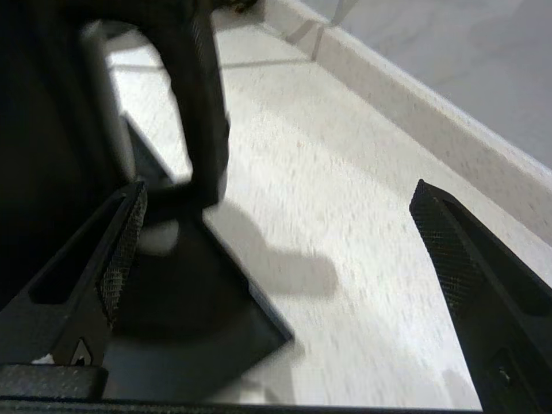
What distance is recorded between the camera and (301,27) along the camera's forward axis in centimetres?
48.5

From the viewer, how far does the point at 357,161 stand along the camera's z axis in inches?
14.42

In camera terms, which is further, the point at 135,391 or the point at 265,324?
the point at 265,324

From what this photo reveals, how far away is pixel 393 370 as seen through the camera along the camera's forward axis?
236 mm

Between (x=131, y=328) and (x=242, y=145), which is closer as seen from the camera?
(x=131, y=328)

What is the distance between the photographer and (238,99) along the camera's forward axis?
15.79 inches

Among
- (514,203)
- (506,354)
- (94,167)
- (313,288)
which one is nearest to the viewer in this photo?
(506,354)

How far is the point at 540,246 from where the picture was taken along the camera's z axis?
0.33 metres

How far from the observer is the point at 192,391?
19.6 cm

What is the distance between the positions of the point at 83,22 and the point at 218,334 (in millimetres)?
173

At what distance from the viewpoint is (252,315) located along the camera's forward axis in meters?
0.23

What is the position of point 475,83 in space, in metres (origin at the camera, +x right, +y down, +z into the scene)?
(0.180, -0.113, 0.350)

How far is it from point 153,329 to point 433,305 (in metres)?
0.19

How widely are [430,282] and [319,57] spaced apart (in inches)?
12.44

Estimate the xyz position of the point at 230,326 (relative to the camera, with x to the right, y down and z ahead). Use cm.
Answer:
(-2.8, 7.3, 22.4)

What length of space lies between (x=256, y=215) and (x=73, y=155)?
171 mm

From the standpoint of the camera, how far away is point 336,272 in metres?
0.28

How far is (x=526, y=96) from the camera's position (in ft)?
1.05

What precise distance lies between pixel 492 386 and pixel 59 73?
0.494 ft

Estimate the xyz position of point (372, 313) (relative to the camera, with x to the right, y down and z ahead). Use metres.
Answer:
(0.065, 0.073, 0.259)

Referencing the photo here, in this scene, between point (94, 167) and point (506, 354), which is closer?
point (506, 354)

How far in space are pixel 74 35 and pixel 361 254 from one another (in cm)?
23.6

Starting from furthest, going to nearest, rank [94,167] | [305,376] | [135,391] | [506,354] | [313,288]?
[313,288] → [305,376] → [135,391] → [94,167] → [506,354]
